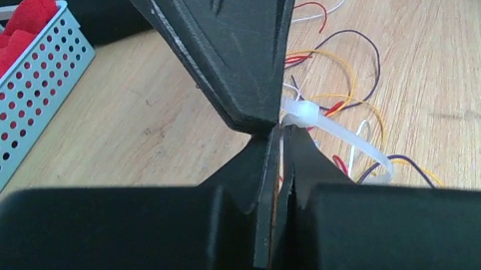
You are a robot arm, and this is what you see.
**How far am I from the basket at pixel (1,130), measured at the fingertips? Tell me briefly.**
From the fingertips, the distance to the basket at pixel (1,130) comes to 15.3 in.

